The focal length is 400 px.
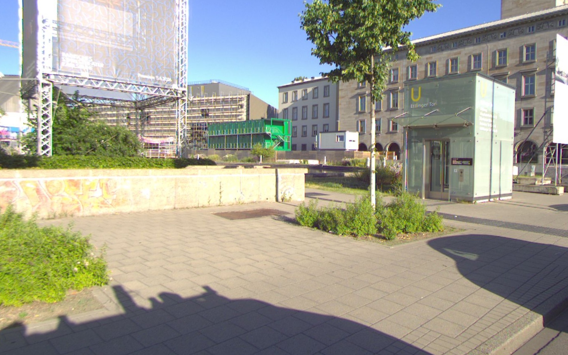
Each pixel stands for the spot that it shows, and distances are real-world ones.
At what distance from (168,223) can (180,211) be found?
1413mm

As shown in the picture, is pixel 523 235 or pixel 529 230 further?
pixel 529 230

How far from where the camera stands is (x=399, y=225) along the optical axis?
743 cm

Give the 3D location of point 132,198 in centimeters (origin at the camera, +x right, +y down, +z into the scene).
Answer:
(-332, 43, 897)

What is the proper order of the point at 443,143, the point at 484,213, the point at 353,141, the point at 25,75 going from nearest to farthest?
the point at 484,213, the point at 443,143, the point at 25,75, the point at 353,141

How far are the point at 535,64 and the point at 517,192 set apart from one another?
43915 millimetres

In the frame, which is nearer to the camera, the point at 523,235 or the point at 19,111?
the point at 523,235

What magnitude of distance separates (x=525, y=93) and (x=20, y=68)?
183ft

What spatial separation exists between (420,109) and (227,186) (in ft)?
26.5

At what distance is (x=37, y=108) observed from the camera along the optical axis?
45.3ft

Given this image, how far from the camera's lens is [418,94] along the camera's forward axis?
14.6 m

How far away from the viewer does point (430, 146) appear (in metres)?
14.6

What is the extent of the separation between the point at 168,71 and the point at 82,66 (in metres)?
3.12

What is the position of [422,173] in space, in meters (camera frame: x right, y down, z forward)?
(5.14, -0.15, 14.59)

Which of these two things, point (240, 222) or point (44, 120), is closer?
point (240, 222)

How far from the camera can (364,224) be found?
7190 mm

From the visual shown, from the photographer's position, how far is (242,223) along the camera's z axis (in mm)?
7823

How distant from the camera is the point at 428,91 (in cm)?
1422

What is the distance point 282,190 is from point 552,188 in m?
13.5

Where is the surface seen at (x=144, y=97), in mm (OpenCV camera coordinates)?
(-6686, -3710, 19467)

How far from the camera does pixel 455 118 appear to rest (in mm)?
13221

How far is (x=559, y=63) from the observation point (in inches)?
666

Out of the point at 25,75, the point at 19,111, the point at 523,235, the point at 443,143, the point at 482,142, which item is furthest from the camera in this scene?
the point at 19,111
